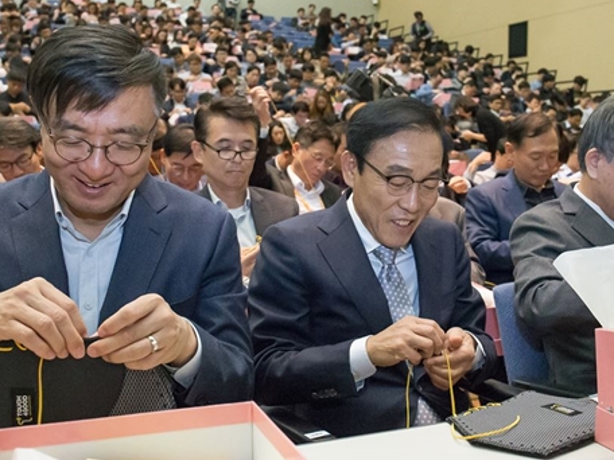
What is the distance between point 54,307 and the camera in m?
1.01

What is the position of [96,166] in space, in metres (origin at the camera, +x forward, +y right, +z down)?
(1.31, -0.38, -0.11)

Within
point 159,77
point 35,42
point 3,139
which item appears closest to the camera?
point 159,77

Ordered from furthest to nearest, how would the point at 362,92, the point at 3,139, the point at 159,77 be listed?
1. the point at 362,92
2. the point at 3,139
3. the point at 159,77

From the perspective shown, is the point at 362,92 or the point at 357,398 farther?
the point at 362,92

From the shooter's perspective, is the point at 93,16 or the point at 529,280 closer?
the point at 529,280

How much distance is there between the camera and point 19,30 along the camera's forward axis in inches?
452

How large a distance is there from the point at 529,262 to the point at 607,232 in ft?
0.85

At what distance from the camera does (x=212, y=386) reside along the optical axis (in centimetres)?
126

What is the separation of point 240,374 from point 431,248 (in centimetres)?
78

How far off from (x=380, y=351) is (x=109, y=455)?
0.79m

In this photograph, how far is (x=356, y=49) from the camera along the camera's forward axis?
14.4 m

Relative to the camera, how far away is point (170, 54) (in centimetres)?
1132

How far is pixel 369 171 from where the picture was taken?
6.00 feet

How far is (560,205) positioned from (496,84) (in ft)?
35.0

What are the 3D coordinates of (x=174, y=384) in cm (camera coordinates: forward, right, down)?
(128, -23, 27)

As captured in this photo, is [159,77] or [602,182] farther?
[602,182]

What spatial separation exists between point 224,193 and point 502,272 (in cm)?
145

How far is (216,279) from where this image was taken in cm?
146

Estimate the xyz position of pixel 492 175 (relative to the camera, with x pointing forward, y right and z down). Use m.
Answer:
(5.09, 1.30, -0.38)

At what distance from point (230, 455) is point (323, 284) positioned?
91cm

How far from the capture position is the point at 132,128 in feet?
4.31

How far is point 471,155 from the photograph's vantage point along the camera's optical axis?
7.02 metres
